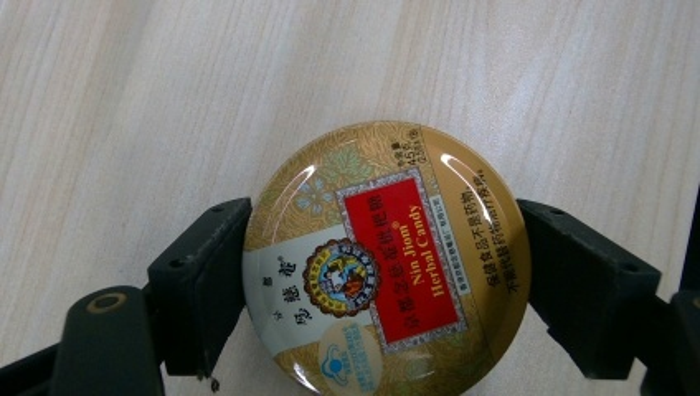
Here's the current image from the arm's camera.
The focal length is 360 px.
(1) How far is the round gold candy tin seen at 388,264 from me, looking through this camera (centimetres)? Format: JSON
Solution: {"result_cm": 8.7}
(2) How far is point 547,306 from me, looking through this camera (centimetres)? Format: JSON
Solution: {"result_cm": 8.1}
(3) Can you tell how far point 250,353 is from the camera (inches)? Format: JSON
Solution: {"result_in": 4.2}
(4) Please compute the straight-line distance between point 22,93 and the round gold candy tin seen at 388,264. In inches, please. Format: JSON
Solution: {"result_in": 4.9}
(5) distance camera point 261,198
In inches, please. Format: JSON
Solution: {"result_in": 3.1}
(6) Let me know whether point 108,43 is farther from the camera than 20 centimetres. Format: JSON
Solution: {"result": false}
